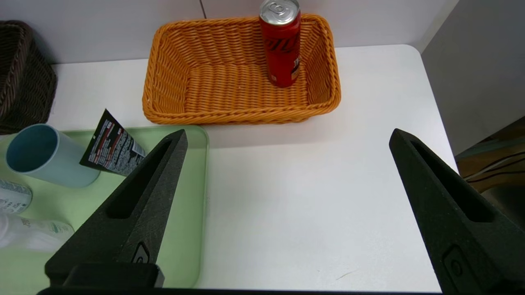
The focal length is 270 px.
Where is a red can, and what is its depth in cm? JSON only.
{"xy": [279, 14], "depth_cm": 35.4}
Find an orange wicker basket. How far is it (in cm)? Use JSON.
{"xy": [208, 87], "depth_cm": 49.6}
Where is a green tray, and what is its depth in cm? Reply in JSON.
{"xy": [62, 204], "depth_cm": 43.0}
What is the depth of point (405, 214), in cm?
40.2
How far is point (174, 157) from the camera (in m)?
0.10
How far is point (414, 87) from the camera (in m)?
0.49
